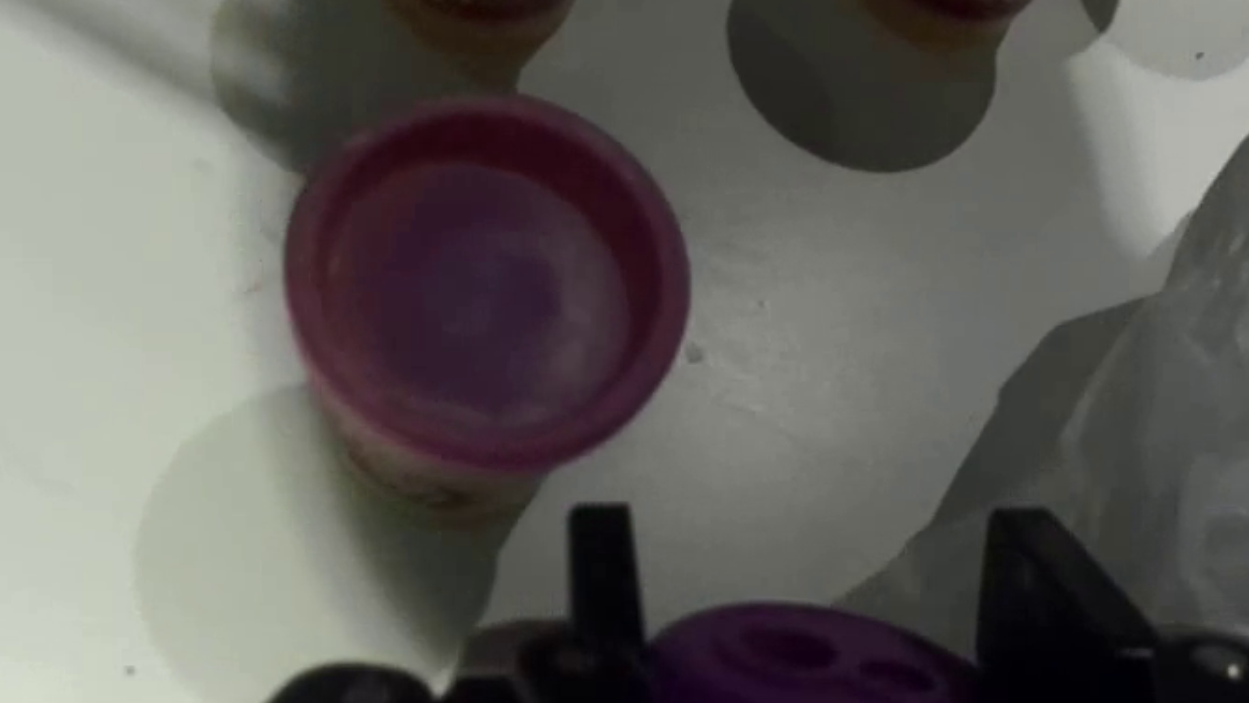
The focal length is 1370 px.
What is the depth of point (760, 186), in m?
0.242
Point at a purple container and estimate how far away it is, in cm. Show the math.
Position in the image: (481, 234)
Endpoints: (315, 390), (661, 196)
Apparent span = √((661 - 315)² + (390 - 196)²) = 397 px
True span ≈ 5.1 cm
Distance from the camera = focal length · true span / apparent span = 1370 · 5.1 / 397 = 17.6 cm
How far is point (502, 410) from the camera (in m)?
0.165
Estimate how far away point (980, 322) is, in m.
0.239
